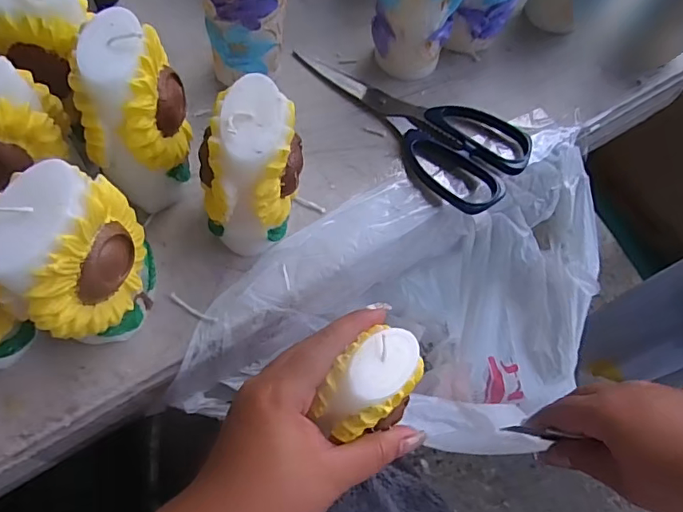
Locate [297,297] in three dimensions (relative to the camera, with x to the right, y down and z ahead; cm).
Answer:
(-2.7, 2.5, 30.0)

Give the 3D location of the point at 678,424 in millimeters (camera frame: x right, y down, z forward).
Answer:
(168, 84, 257)

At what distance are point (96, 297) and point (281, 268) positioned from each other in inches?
4.32

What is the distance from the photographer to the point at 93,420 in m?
0.265

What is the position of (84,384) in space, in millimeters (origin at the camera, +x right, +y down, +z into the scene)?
(-139, 69, 263)

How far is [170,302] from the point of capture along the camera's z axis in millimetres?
285

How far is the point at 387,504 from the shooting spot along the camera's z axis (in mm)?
331

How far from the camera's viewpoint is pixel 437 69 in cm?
38.6

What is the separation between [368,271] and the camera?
1.073 feet

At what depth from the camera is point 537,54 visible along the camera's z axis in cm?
40.5

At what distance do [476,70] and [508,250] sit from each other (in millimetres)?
142

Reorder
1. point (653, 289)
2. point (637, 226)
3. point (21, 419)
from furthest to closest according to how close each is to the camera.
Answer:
1. point (637, 226)
2. point (653, 289)
3. point (21, 419)

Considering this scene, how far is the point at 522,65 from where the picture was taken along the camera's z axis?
1.306 ft

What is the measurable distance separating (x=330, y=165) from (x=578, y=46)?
23.6 cm

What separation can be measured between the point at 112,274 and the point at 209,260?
3.20 inches

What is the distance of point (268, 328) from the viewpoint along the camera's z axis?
11.89 inches

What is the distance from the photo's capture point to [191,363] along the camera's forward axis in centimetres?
28.1

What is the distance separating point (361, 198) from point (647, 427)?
0.662 ft

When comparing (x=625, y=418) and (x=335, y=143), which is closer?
(x=625, y=418)

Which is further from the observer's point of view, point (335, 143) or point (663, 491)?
point (335, 143)

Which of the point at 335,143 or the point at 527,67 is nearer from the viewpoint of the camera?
the point at 335,143

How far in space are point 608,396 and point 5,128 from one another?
34.4cm

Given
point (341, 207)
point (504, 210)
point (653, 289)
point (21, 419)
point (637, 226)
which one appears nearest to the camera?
point (21, 419)
